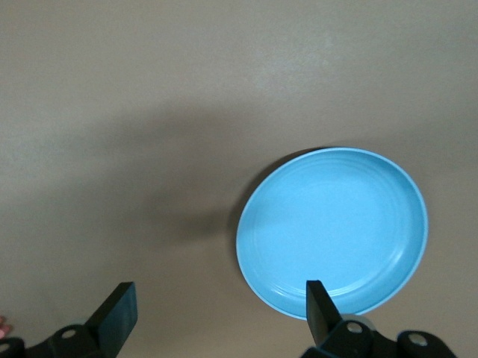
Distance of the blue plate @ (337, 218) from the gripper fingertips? 18.8 cm
